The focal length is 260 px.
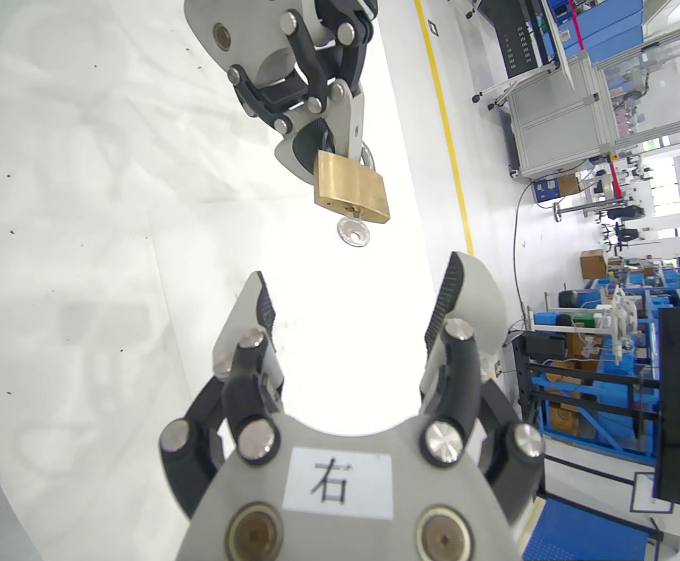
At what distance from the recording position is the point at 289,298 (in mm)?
324

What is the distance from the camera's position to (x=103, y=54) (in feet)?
0.729

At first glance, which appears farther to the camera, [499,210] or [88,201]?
[499,210]

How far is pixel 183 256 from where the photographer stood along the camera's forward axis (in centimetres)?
25.9

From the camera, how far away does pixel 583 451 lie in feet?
7.635

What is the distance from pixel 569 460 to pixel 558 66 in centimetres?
379.0

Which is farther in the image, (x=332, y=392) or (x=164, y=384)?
(x=332, y=392)

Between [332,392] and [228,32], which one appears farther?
[332,392]

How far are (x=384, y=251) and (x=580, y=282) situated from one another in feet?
19.936

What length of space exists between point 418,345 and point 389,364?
80mm

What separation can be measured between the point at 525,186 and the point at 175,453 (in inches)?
161.16

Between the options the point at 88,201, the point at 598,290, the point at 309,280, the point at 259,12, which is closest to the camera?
the point at 259,12

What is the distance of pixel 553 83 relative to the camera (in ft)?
8.210

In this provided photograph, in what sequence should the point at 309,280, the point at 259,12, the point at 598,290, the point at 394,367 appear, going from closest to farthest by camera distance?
the point at 259,12, the point at 309,280, the point at 394,367, the point at 598,290

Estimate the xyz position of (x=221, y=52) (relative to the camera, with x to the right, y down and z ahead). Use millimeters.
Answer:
(-64, -109, 121)

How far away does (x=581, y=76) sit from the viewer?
7.564ft

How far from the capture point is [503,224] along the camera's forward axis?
2.672 m

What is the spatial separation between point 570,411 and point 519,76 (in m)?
3.285

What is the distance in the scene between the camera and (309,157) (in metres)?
0.142

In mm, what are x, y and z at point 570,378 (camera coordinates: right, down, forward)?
(2162, 1074, 2349)

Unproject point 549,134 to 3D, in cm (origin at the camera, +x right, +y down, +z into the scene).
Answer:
(219.8, -144.8, 265.6)

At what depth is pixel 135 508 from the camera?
0.708 ft

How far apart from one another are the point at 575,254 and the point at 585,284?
929 millimetres
